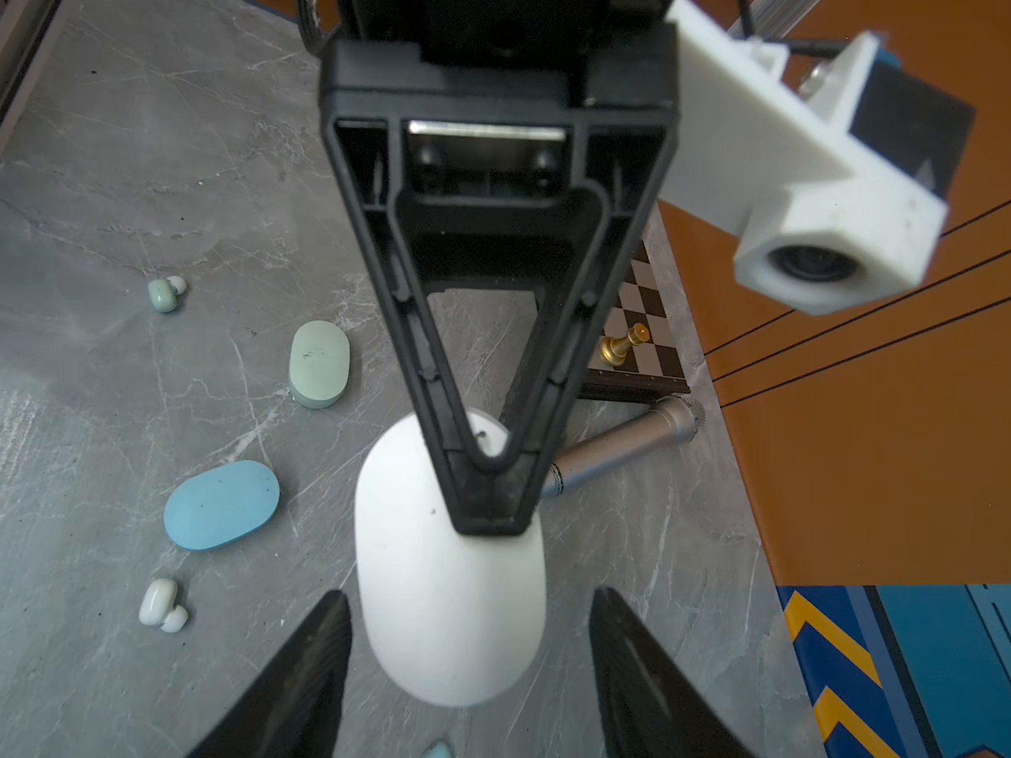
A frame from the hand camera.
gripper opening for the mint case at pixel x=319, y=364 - 41 mm
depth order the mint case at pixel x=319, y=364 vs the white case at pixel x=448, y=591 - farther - the mint case
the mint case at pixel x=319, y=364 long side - 61 mm
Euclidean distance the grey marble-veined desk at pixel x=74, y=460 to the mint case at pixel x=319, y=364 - 142 mm
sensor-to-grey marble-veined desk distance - 242 mm
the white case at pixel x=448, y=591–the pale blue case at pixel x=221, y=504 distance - 212 mm
